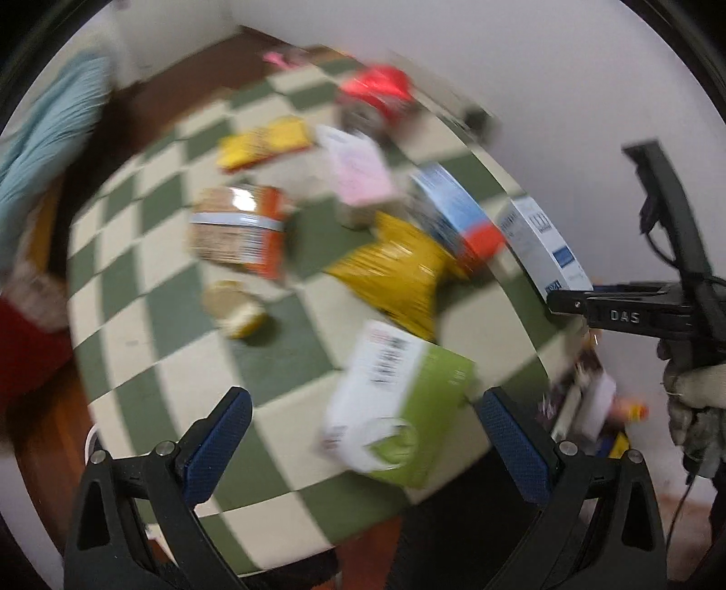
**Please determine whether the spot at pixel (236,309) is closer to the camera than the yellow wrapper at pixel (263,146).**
yes

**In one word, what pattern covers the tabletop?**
Checkered

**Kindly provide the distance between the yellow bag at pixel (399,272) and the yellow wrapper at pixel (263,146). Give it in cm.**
21.9

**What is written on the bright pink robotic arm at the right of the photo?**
The arm is black; it reads "DAS"

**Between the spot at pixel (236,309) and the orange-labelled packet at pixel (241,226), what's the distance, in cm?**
6.8

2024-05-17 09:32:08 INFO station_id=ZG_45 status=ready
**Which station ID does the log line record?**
ZG_45

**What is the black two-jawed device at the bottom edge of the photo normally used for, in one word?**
Gripping

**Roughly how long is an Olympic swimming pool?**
50 metres

